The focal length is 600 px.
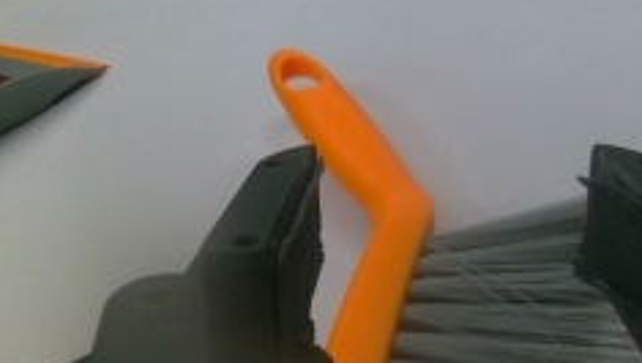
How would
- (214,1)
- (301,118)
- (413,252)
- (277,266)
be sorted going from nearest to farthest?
1. (277,266)
2. (413,252)
3. (301,118)
4. (214,1)

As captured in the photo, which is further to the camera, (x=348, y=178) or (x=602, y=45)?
(x=602, y=45)

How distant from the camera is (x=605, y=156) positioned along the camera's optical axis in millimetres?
91

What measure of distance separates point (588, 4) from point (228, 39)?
0.646ft

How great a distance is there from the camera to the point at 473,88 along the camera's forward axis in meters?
0.25

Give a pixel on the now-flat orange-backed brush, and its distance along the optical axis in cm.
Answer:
(397, 279), 17.8 cm

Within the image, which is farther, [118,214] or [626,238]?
[118,214]

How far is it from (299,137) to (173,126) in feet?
0.23

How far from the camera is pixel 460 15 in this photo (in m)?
0.30

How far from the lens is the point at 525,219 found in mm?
187

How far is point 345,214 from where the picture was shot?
216mm

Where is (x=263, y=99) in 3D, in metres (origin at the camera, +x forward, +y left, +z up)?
(0.287, 0.026, 0.039)

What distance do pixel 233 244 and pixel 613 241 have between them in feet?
0.18

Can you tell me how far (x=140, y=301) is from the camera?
0.237ft

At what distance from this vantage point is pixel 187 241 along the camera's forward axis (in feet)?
0.75

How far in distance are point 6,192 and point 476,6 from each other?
241 mm

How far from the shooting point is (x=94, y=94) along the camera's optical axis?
33.7 cm

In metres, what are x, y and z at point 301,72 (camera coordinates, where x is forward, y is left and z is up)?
(0.280, 0.008, 0.051)
